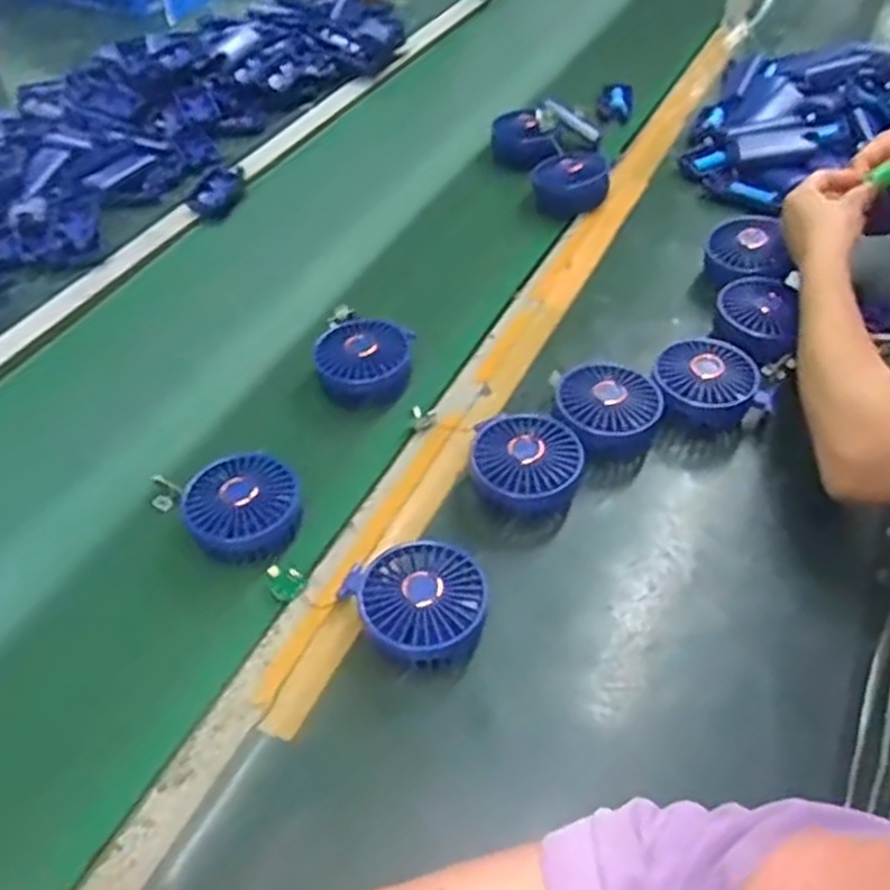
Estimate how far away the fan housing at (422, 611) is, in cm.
55.7
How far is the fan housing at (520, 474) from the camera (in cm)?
63.0
